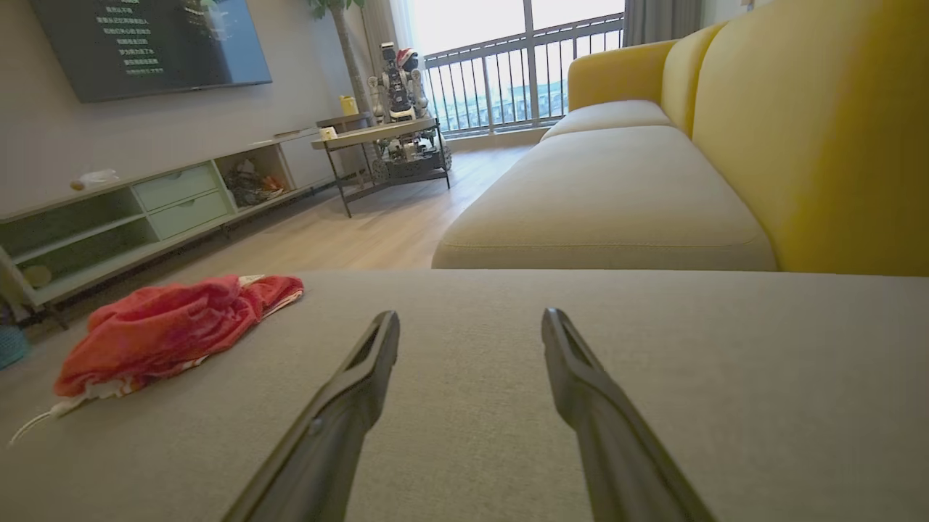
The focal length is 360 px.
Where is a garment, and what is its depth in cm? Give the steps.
Position in the image: (176, 323)
Edges: (158, 287), (190, 367)
Apparent size = √((190 - 158)² + (367 - 287)²) = 86 px
Real size ≈ 8.7 cm
Distance from the camera = focal length · real size / apparent size = 360 · 8.7 / 86 = 36.4 cm
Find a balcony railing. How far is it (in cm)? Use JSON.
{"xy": [495, 91], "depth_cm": 371.0}
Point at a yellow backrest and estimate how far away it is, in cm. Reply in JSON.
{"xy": [811, 118], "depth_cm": 45.7}
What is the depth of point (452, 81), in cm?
380.4
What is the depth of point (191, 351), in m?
0.37
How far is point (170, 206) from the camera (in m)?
1.83
